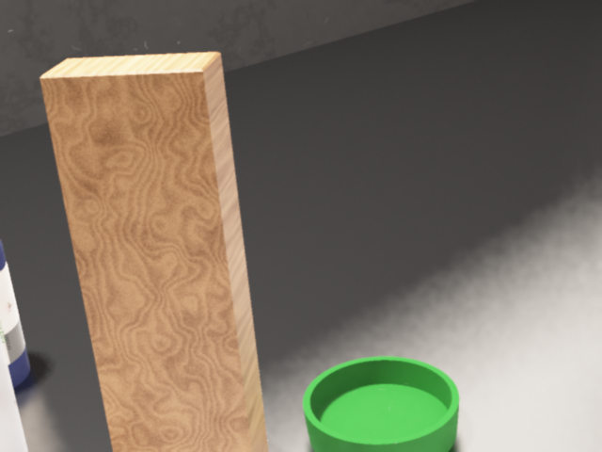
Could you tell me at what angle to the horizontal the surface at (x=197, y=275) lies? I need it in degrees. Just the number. 90
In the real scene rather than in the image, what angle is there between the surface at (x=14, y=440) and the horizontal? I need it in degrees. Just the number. 90
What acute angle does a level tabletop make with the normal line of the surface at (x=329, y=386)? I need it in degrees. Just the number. 4
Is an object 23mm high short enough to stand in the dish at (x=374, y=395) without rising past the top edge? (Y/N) N.
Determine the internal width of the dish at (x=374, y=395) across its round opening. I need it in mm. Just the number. 68
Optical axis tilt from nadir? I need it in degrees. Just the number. 67
